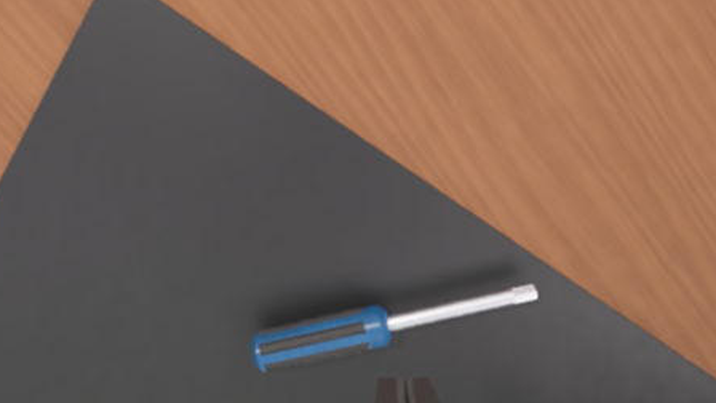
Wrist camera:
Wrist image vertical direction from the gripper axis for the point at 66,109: up
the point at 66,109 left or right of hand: left
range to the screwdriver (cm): 22.3
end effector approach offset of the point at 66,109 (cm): 10.9
